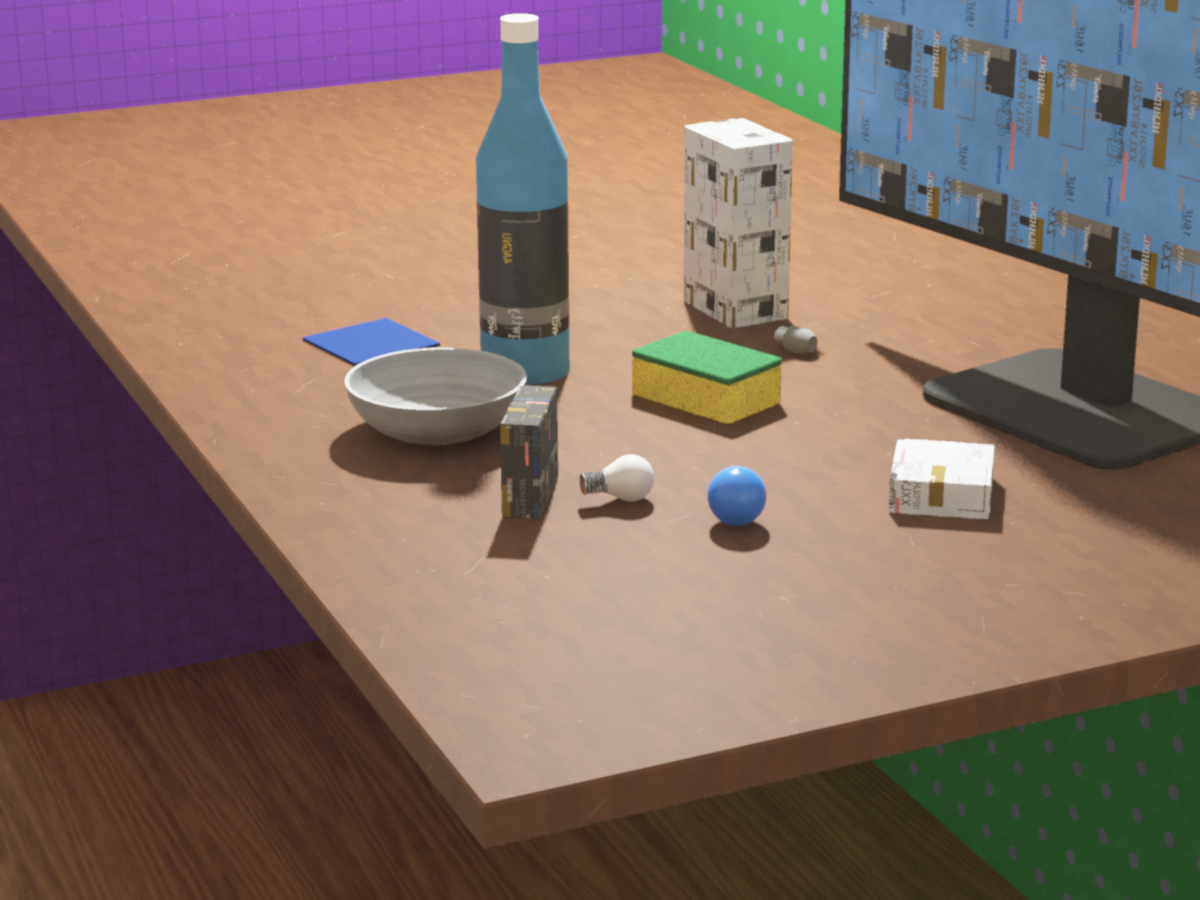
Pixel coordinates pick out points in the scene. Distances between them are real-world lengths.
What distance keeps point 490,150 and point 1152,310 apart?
0.646m

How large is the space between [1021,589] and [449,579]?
1.286ft

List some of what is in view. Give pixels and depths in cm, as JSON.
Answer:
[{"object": "ball", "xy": [736, 496], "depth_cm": 176.3}, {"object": "box", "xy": [941, 479], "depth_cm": 179.6}]

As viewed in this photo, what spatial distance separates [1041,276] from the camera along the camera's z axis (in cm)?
234.0

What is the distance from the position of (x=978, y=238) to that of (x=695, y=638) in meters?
0.582

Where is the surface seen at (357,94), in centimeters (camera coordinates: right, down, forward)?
(-29.9, -43.8, 304.5)

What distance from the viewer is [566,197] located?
203.9cm

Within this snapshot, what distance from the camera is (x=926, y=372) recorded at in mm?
2091

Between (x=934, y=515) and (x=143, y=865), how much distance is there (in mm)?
1327

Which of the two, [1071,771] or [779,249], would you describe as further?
[1071,771]

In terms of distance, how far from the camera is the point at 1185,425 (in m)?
1.944

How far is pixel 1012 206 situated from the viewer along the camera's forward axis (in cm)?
200.7

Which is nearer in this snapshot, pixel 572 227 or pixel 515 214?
pixel 515 214

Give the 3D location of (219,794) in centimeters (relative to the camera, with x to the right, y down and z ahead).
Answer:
(-45.5, 41.2, 295.3)

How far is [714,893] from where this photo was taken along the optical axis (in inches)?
107.91

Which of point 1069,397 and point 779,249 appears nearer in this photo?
point 1069,397

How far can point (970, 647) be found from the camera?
1.601 m

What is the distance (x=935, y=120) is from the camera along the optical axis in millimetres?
2056
